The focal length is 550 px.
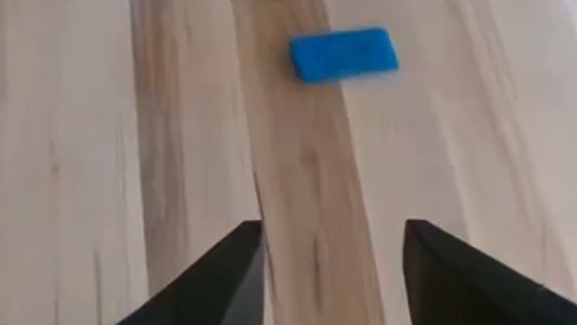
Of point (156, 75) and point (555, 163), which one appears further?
point (555, 163)

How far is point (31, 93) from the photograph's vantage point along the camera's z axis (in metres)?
0.211

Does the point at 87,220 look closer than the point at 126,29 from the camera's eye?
Yes

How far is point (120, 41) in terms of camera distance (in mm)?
226

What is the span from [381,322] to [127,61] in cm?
14.4

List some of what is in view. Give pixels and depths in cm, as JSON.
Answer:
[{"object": "eraser", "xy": [346, 51], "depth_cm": 24.0}]

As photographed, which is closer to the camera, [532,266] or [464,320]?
[464,320]

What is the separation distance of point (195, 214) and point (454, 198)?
10.9 centimetres

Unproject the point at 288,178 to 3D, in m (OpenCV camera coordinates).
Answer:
(0.000, 0.006, 0.222)

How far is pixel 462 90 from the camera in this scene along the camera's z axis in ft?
0.831

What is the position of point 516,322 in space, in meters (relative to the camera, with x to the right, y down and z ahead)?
(0.027, 0.019, 0.065)

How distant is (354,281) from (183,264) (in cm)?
6.6

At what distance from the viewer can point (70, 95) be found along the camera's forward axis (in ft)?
0.703

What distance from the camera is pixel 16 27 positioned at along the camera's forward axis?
0.715ft

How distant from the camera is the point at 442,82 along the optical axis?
252 mm

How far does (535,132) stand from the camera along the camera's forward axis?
25.4cm

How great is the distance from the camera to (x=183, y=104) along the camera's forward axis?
223 millimetres

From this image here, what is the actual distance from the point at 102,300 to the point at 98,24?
11.1 cm
